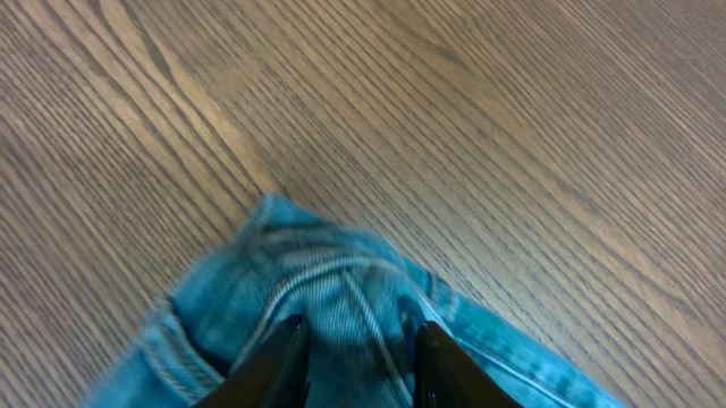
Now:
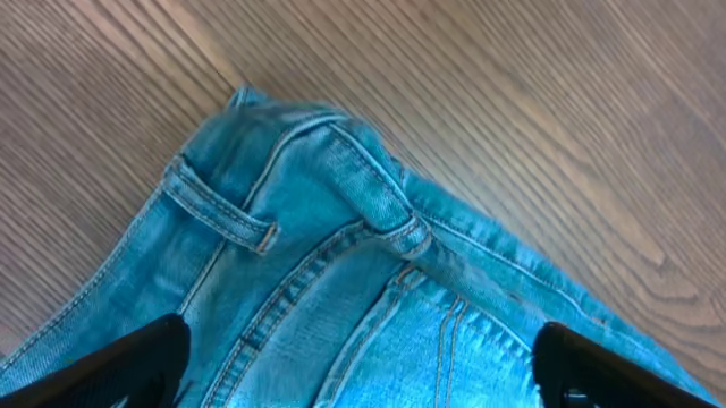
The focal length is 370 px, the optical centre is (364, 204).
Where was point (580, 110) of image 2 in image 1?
[661, 234]
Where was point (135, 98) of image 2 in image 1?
[166, 214]
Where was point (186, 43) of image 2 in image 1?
[228, 157]
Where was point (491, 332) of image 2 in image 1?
out of view
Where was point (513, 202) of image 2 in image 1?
[594, 345]
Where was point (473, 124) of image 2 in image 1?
[540, 249]
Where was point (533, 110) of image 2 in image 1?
[607, 234]
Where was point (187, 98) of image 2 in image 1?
[222, 215]
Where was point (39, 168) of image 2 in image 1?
[46, 291]
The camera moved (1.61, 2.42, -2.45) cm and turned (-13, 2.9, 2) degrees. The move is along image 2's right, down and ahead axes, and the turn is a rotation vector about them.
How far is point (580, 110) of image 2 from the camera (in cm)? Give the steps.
Match in image 1: (661, 234)
Lens distortion: small
Corrected for the turn = (661, 234) rotated by (13, -2.9, -2) degrees = (634, 140)
Shift in x = 634 - 580 = 54 px
Pixels from centre = 634 - 364 = 270 px
Depth = (focal length * move right - pixels from centre * move ahead) / shift = (370 * 1.61 - 270 * (-2.45)) / 54 = (595.7 - (-661.5)) / 54 = 1257.2 / 54 = 23.3 cm
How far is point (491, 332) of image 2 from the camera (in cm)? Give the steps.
Match in image 1: out of view, so can't triangulate
Estimated depth ≈ 21.4 cm
